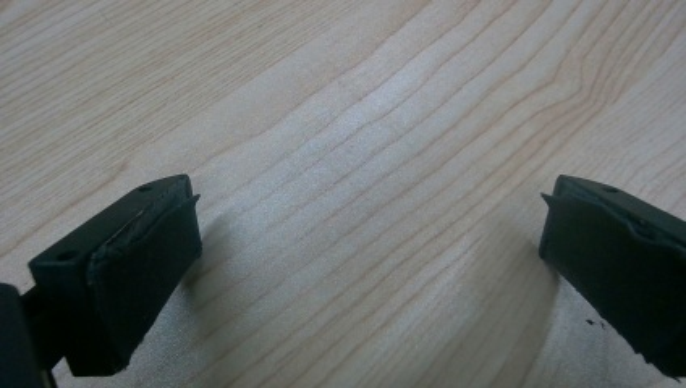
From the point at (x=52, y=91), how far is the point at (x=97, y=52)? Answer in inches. About 0.8 inches
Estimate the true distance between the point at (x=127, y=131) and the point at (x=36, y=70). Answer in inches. About 1.7 inches
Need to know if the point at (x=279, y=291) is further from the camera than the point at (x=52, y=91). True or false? False
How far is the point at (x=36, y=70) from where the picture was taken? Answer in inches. About 4.7 inches
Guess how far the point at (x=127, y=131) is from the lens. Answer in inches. About 4.4 inches
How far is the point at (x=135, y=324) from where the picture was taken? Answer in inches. About 2.4 inches
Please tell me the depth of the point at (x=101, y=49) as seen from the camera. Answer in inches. About 4.8 inches
